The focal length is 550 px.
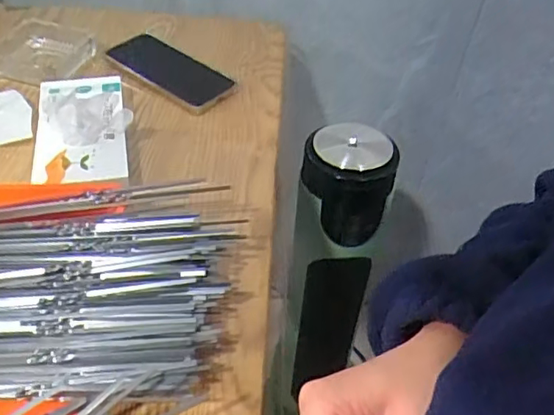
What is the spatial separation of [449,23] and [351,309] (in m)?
0.61

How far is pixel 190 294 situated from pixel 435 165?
77.5 centimetres

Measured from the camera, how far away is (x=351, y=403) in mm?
297

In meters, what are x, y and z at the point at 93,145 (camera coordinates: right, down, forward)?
(-0.182, -0.061, 0.532)

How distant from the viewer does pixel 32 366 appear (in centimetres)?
36.2

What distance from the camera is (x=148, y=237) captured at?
1.454 feet

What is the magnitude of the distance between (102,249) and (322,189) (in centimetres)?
33.3

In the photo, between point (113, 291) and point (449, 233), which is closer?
point (113, 291)

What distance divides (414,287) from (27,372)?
0.855 ft

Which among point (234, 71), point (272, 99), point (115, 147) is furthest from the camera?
point (234, 71)

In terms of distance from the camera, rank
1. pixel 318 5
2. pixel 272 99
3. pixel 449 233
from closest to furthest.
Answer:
pixel 272 99 < pixel 318 5 < pixel 449 233

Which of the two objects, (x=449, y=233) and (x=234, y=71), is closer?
(x=234, y=71)

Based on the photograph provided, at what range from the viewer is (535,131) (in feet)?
3.38

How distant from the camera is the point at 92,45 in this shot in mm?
661

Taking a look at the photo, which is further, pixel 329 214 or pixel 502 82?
pixel 502 82

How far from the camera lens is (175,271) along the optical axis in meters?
0.42

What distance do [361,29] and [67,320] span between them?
68.2 cm

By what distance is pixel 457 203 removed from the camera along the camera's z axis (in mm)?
1098

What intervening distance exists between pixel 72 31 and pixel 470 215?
2.599 ft

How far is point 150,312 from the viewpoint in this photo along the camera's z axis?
0.40 m

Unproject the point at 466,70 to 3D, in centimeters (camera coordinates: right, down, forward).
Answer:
(32.3, -23.6, 98.4)

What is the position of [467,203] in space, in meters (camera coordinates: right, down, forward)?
(0.361, -0.007, 1.096)

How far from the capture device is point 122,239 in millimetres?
440
